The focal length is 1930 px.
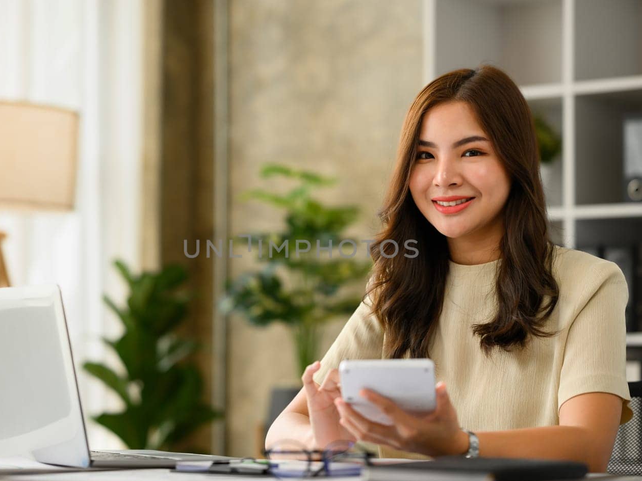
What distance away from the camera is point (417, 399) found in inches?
89.2

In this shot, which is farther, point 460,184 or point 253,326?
point 253,326

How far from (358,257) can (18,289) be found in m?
5.16

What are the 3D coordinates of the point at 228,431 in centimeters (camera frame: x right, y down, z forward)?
(-40, 83, 834)

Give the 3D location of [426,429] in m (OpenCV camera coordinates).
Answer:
(0.13, 0.23, 2.31)

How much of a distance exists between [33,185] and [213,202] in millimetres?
3154

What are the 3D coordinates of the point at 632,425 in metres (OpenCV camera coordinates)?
(0.53, 0.31, 3.26)

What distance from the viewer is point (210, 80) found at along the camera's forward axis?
8.58 meters

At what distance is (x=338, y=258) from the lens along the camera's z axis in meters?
7.64

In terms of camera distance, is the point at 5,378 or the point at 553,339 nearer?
the point at 5,378

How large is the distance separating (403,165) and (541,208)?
0.82 ft

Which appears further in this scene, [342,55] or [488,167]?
[342,55]

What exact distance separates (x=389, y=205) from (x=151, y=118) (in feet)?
15.8

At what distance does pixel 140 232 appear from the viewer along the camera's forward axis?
8.12 metres

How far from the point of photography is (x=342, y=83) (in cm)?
798

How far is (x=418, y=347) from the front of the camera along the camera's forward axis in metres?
3.36

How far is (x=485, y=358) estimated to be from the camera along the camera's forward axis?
3205 millimetres

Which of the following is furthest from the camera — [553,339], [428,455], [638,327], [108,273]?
[108,273]

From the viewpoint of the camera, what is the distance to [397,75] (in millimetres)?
7712

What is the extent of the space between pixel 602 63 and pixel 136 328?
208 cm

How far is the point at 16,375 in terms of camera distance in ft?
8.53

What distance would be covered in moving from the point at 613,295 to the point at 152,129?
5.29m

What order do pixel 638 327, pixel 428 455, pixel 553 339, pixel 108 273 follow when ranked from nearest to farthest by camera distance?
pixel 428 455
pixel 553 339
pixel 638 327
pixel 108 273
